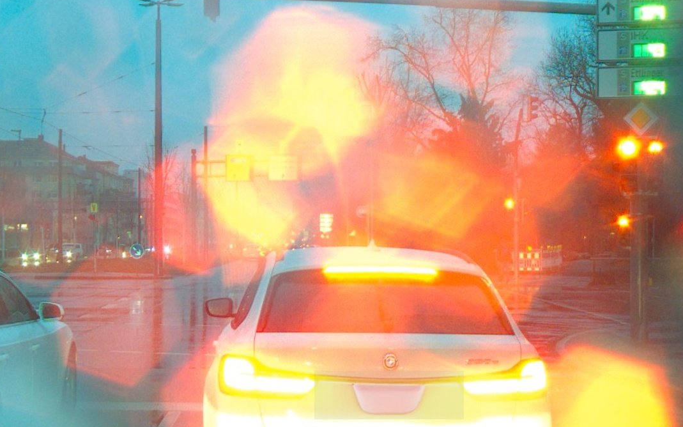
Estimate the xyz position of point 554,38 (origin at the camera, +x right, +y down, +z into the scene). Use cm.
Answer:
(341, -268, 1672)

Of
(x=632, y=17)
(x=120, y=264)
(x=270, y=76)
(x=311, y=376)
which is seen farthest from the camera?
(x=270, y=76)

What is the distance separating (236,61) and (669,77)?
54.1m

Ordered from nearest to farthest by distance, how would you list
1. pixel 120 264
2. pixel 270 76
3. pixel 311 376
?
pixel 311 376
pixel 120 264
pixel 270 76

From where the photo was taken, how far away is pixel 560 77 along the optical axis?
16.8 meters

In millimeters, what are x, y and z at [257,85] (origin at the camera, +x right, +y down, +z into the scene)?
(-5612, -8095, 68943)

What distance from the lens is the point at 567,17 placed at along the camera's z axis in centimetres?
1662

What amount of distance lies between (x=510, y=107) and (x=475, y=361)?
12420 mm

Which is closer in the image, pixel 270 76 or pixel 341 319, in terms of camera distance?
pixel 341 319

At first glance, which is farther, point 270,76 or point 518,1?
point 270,76

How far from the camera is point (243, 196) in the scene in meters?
69.2

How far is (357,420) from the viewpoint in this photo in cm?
482

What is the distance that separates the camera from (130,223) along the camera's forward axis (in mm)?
44341

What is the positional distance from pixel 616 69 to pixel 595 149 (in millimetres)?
1236

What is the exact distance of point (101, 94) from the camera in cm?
4381

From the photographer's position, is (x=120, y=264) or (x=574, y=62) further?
(x=120, y=264)

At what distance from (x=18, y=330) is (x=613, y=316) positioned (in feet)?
13.0

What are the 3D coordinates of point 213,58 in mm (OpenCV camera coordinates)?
(-8542, -9784, 68401)

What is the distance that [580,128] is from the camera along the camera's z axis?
16.8 metres

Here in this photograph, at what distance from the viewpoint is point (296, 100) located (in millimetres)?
69054

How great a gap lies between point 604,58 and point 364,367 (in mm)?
12779

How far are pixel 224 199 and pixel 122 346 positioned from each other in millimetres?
26062

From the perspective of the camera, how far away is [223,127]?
68883 mm
